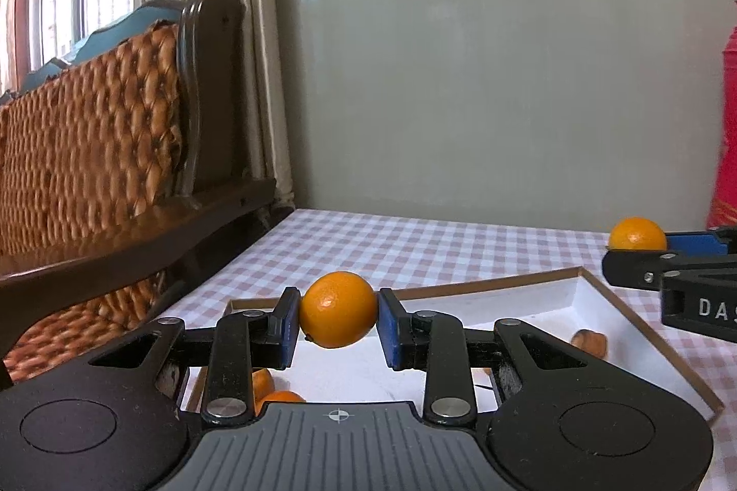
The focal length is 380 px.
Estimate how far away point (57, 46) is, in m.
1.319
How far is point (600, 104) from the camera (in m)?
0.452
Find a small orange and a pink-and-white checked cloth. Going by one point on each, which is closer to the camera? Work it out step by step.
Small orange: pixel (340, 307), depth: about 13.4 cm
Pink-and-white checked cloth: pixel (394, 252), depth: about 48.4 cm
Compare the depths: 13.4 < 48.4
Answer: small orange
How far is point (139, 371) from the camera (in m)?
0.067
